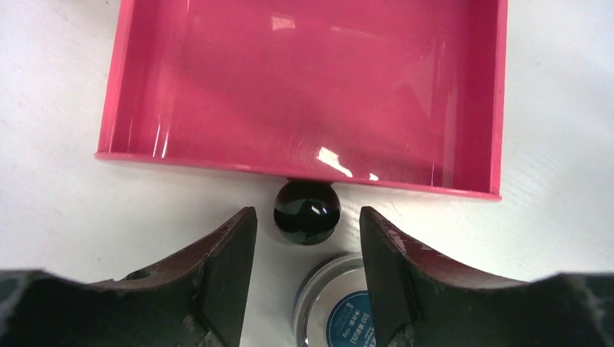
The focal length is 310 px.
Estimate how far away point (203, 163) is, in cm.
14.7
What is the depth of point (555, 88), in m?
0.199
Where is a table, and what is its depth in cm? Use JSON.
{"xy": [58, 195], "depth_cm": 15.0}
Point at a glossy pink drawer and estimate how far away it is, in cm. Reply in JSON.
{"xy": [304, 87], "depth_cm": 17.2}
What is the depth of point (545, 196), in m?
0.187
